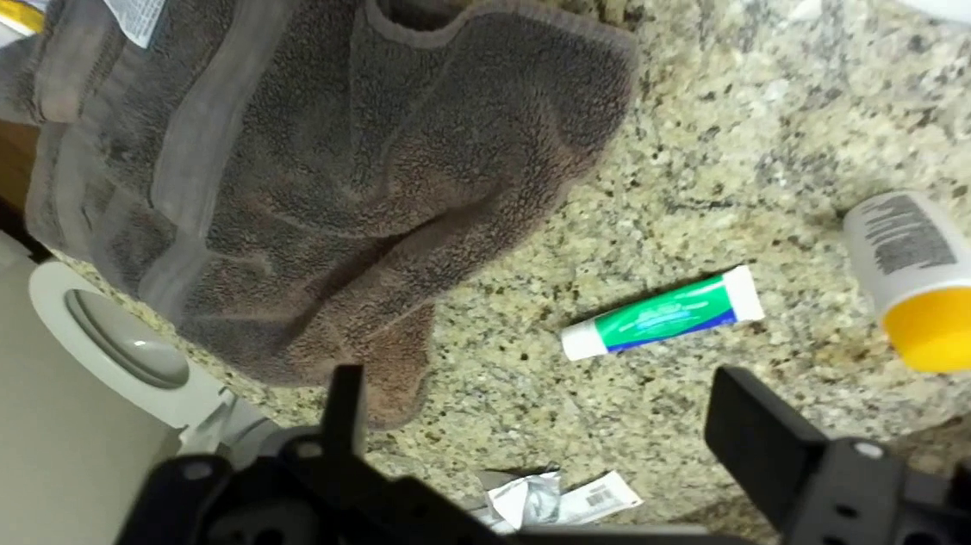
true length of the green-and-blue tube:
0.120 m
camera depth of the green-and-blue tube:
0.397 m
